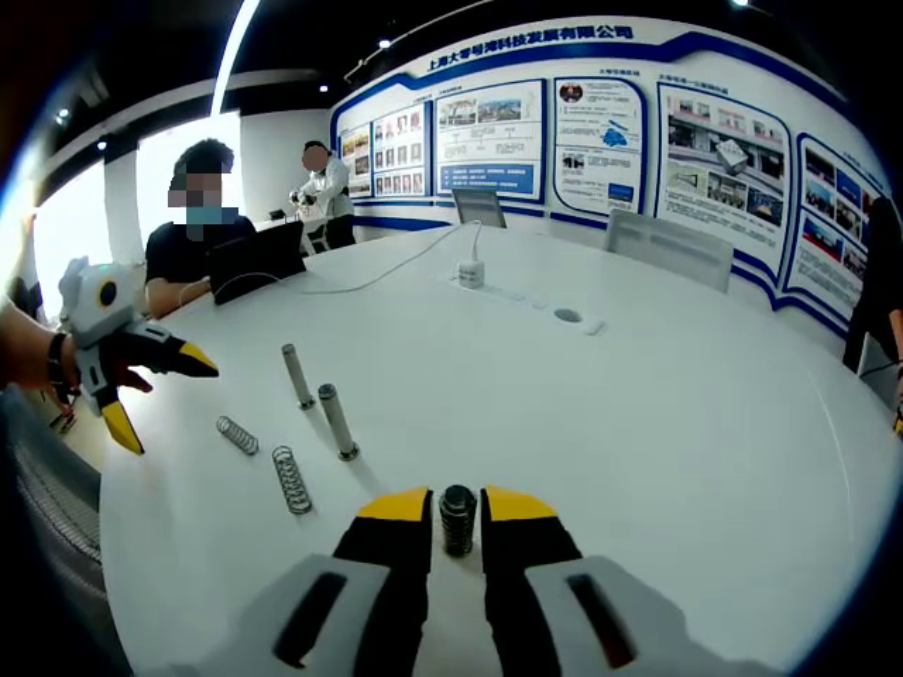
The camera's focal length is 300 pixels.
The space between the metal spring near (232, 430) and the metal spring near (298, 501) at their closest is 0.6 inches.
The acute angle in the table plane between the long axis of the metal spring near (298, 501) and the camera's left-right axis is 53 deg.
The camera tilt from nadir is 60 deg.
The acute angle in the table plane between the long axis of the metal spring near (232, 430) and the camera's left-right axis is 22 deg.
